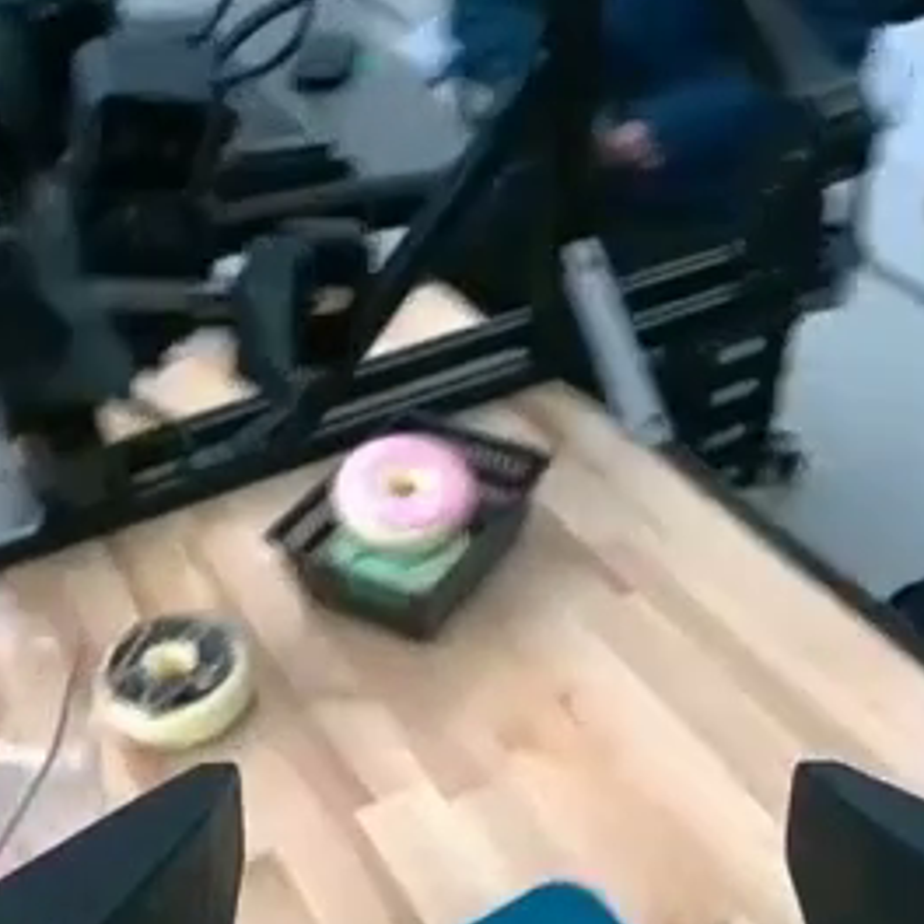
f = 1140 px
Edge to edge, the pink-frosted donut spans 8.6 cm.
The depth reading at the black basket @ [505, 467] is 70.5 cm.
